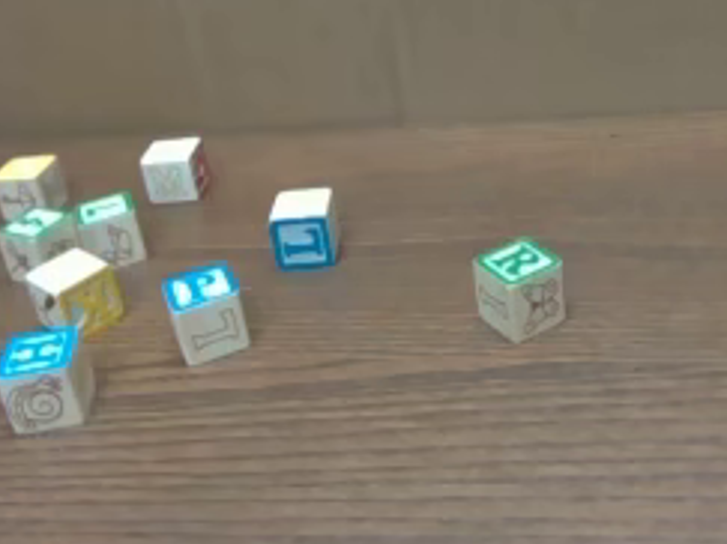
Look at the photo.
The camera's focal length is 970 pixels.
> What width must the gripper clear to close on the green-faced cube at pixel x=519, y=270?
approximately 38 mm
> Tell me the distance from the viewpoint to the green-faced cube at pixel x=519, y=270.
approximately 417 mm
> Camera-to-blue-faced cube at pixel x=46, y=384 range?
approximately 393 mm
